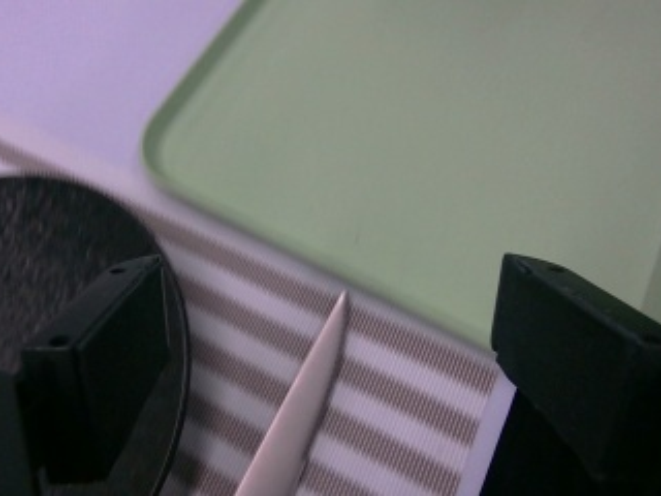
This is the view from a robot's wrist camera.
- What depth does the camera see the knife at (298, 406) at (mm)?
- About 195 mm from the camera.
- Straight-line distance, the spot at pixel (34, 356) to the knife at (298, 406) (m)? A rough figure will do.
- They're about 0.15 m apart.
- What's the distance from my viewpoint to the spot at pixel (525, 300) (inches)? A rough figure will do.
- 4 in, roughly.
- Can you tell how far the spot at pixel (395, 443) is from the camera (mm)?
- I'd say 189 mm.
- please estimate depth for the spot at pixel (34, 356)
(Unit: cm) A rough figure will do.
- Roughly 6 cm.
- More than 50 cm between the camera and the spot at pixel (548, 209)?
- Nope.
